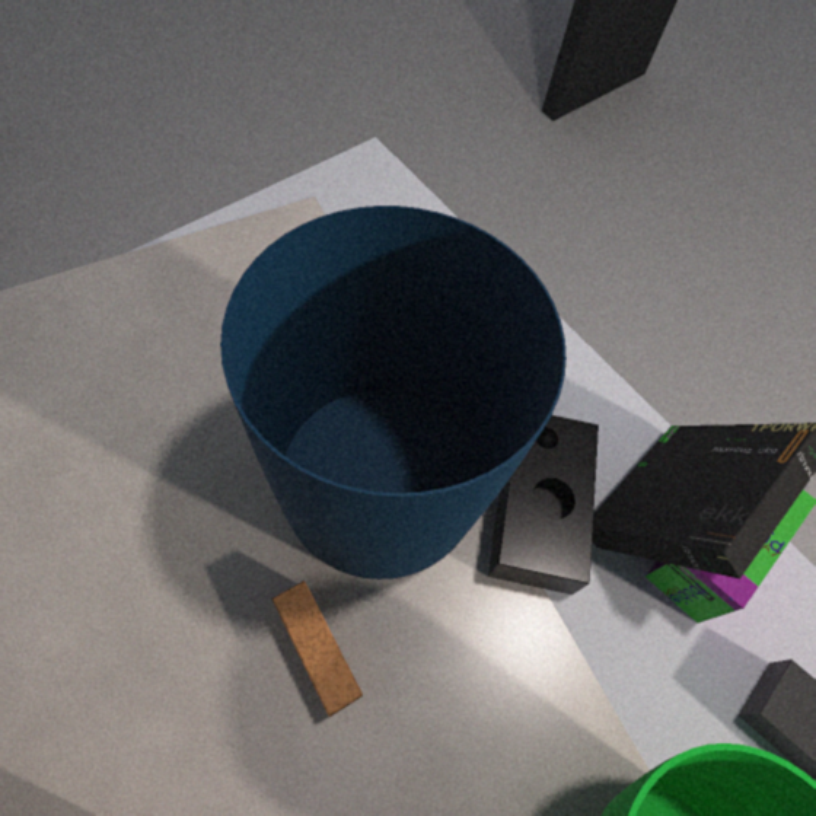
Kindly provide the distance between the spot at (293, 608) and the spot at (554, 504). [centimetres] 14.5
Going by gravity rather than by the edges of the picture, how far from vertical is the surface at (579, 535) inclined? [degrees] 90
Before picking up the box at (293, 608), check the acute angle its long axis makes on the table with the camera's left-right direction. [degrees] 59
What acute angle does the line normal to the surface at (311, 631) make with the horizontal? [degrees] 90
